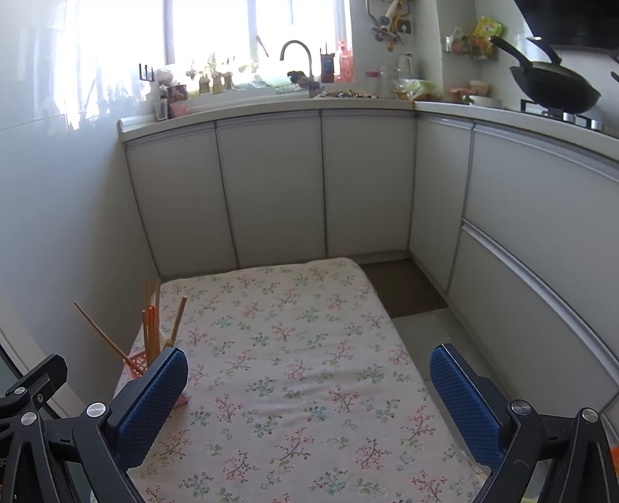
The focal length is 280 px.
Tell me the distance from the viewpoint to the spot at 428,66.
[A] 339.4 cm
[B] 118.5 cm
[C] 200.5 cm
Answer: B
For this image, determine the depth of the spot at 195,440.
[A] 117.2 cm
[B] 66.6 cm
[C] 37.8 cm
Answer: C
need distance the spot at 472,188 to the spot at 382,373
[A] 30.7 cm
[B] 63.4 cm
Answer: B
How far away does the spot at 382,373 sit from the point where this was shot?
[A] 72.1 cm
[B] 48.9 cm
Answer: B
For this image, determine the depth of the spot at 472,188.
[A] 77.3 cm
[B] 37.3 cm
Answer: A
From the camera's point of view, is the spot at 284,151 or the spot at 195,478 farther away?
[A] the spot at 195,478
[B] the spot at 284,151
Answer: B
camera to the spot at 377,242 distance pls
[A] 61.2 cm
[B] 128.4 cm
[C] 29.1 cm
Answer: B
Q: distance between the spot at 195,440 and the spot at 284,151?
[A] 155.8 cm
[B] 96.0 cm
Answer: B
